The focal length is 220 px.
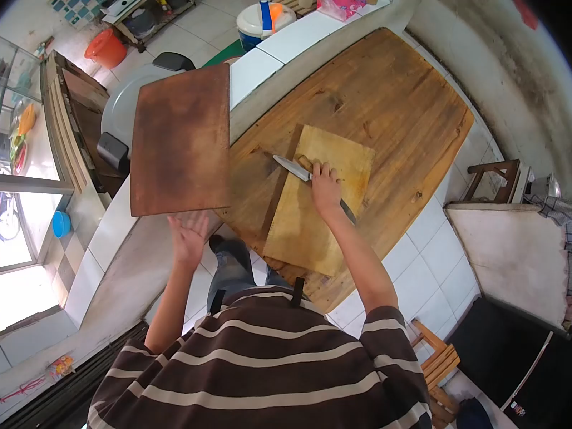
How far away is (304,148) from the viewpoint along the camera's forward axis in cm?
61.7

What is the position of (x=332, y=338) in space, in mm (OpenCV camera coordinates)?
(82, 205, 321)

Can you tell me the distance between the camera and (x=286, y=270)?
0.668 m

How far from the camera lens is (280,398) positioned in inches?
7.24

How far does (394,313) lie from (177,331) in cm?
43.7

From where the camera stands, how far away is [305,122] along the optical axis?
0.656 m

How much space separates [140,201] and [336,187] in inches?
20.17

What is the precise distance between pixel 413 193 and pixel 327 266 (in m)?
0.394

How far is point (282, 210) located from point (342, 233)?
206mm

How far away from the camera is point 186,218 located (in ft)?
1.731

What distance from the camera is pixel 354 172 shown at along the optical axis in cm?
62.2

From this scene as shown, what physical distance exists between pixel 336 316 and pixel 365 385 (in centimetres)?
138.8

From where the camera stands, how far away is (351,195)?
62.6 centimetres

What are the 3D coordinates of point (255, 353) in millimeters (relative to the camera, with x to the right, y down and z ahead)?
(-40, 198, 267)

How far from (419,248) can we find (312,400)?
5.367ft

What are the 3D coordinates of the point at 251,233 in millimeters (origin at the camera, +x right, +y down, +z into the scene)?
(-102, 58, 653)

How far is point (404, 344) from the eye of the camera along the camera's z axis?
0.821 feet

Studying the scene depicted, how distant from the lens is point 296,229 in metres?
0.621
